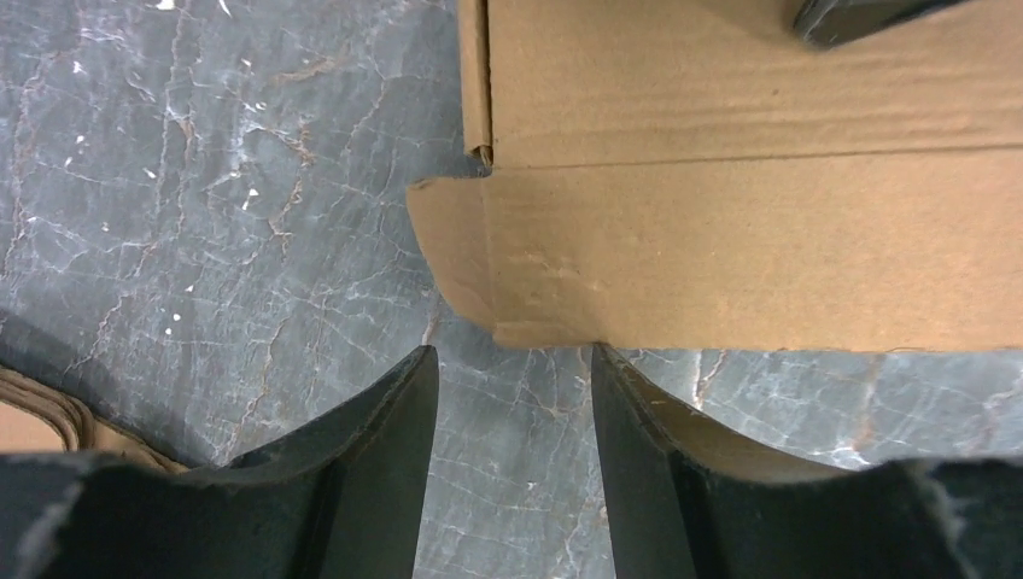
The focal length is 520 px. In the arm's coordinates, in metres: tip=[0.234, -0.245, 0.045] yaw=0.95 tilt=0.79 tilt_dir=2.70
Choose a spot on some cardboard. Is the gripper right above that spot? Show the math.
Cardboard: at (750, 193)
Where the gripper would land: (532, 333)
Gap right in the picture ≈ 0.059 m
Gap up in the picture ≈ 0.043 m
Picture right, in the arm's axes = (cos(yaw), sin(yaw)) = (cos(0.95), sin(0.95)) = (0.582, 0.813)
Picture up, in the arm's axes = (-sin(yaw), cos(yaw)) = (-0.813, 0.582)
Move = gap right · picture right + gap up · picture up = 0.059 · (0.582, 0.813) + 0.043 · (-0.813, 0.582) = (-0.001, 0.073) m
Target = tip + move = (0.234, -0.245) + (-0.001, 0.073) = (0.233, -0.172) m
Length of the move = √((-0.001)² + 0.073²) = 0.073 m
Lined up (within 0.02 m)? 0.073 ≥ 0.02, so no
